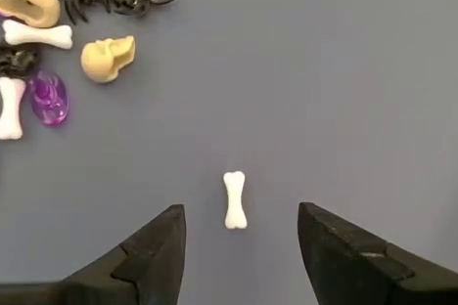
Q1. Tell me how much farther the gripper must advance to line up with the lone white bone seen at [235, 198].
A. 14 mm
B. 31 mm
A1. B

